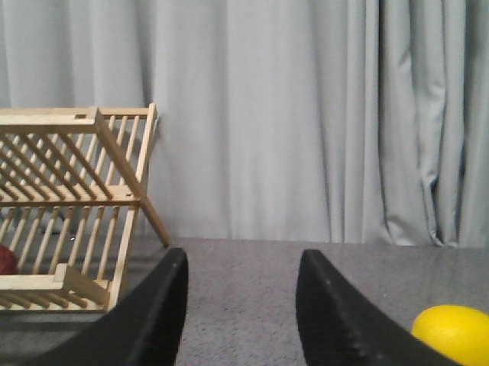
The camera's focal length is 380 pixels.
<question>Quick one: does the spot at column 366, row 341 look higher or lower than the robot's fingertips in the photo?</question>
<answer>lower</answer>
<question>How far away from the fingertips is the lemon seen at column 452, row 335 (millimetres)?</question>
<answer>313 mm</answer>
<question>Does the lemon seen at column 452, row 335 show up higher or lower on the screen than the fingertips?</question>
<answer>lower</answer>
